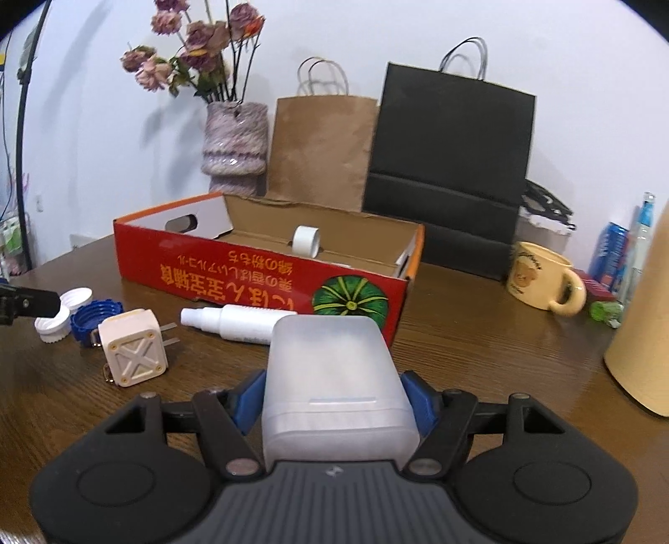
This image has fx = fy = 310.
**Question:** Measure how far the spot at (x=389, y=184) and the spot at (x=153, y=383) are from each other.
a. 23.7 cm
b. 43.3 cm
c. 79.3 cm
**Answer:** b

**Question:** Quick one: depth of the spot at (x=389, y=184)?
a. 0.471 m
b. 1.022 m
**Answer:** a

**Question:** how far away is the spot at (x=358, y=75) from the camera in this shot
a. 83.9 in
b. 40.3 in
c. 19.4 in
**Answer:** c

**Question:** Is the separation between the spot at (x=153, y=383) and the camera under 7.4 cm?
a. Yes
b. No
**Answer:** b

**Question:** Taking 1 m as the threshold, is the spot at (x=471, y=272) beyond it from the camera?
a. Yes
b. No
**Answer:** b

